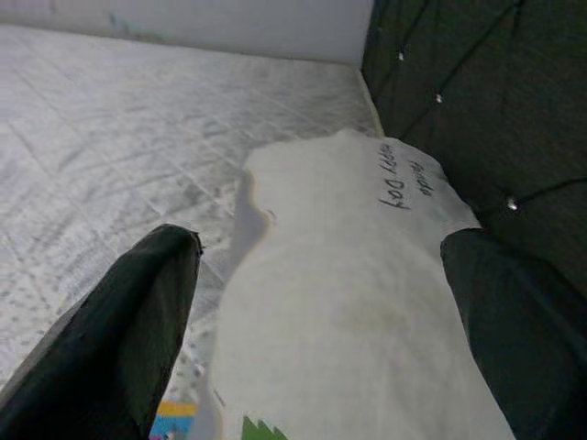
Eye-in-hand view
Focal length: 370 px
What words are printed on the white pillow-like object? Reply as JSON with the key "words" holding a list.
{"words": ["Happy Day", "Panda"]}
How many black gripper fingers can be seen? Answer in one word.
Two
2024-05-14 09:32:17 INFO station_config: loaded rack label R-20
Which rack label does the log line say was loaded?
R-20
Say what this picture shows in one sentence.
Two black gripper fingers reach toward a white pillow lying on a pale quilted mattress, beside a dark tufted headboard.
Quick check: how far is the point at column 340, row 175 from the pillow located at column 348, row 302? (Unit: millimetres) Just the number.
184
